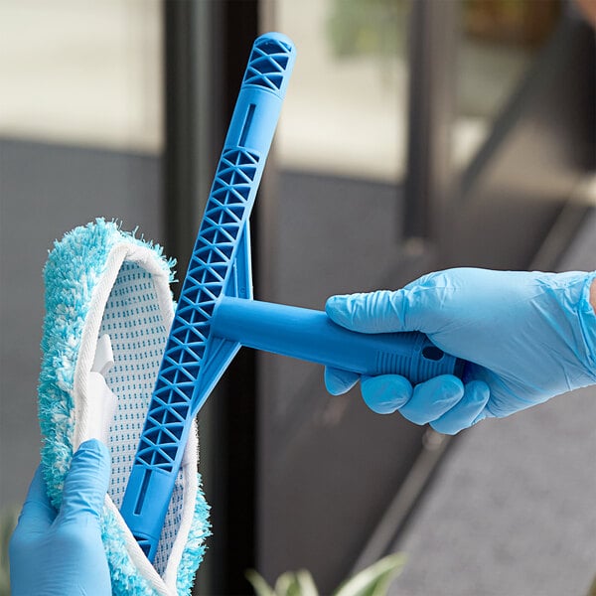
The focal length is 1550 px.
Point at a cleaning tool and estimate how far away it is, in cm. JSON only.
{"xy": [235, 311], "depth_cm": 91.4}
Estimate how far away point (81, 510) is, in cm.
92.1
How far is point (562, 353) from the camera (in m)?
0.992
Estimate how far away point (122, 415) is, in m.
0.987
